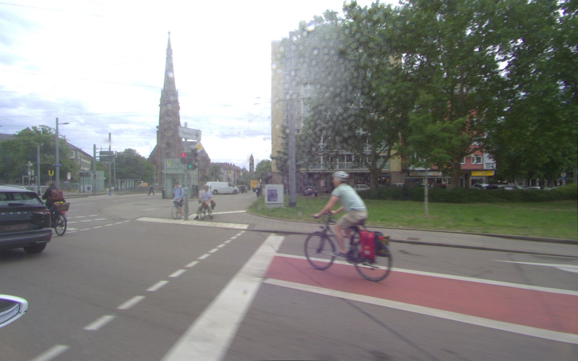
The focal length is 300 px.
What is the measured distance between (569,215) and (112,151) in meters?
48.4

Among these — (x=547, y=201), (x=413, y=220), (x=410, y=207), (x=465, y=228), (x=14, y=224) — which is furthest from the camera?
(x=547, y=201)

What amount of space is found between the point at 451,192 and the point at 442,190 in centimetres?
227

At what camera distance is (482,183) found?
47.4 m

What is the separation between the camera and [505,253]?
7280 mm

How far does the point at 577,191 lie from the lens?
996 inches

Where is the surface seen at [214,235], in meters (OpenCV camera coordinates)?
(-2.56, 1.62, 10.10)

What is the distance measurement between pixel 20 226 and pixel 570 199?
34456mm

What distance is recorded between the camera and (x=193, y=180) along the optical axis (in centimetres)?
3385

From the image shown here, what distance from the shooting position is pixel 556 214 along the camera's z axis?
1641 cm

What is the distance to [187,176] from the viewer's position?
107 feet

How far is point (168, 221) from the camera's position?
13935 millimetres

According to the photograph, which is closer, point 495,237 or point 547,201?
point 495,237

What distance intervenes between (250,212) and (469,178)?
141 ft

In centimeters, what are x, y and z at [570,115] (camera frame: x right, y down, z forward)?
(1615, -387, 1702)

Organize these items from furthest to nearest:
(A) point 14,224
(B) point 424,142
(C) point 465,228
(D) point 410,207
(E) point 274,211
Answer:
1. (D) point 410,207
2. (E) point 274,211
3. (B) point 424,142
4. (C) point 465,228
5. (A) point 14,224

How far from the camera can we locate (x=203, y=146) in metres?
14.9

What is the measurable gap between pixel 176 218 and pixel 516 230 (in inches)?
554

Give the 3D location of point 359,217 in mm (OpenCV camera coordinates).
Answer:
(1153, 495, 4875)

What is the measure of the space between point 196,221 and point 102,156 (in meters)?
36.2

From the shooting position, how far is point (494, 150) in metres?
25.1

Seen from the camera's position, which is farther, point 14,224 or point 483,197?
point 483,197

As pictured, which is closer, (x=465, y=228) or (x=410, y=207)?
(x=465, y=228)
